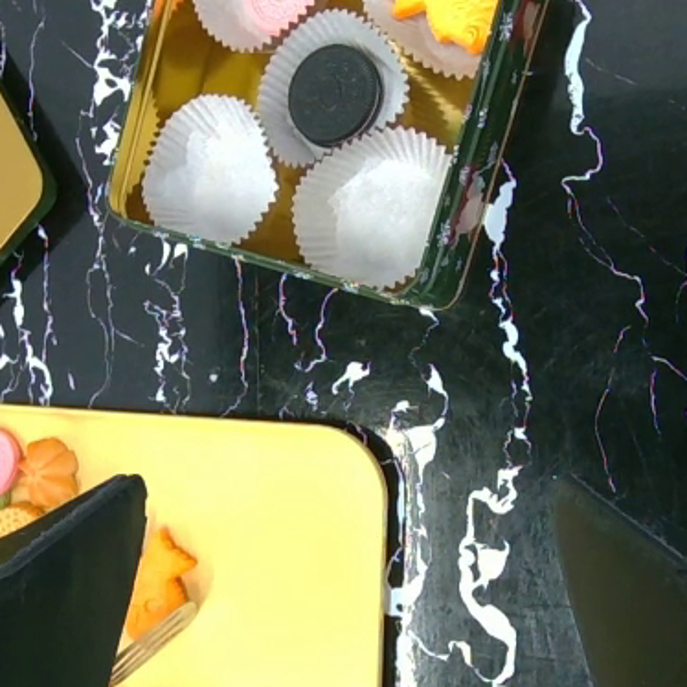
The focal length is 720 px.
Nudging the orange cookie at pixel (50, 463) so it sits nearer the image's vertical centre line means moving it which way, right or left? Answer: right
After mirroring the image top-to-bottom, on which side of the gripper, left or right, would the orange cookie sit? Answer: left
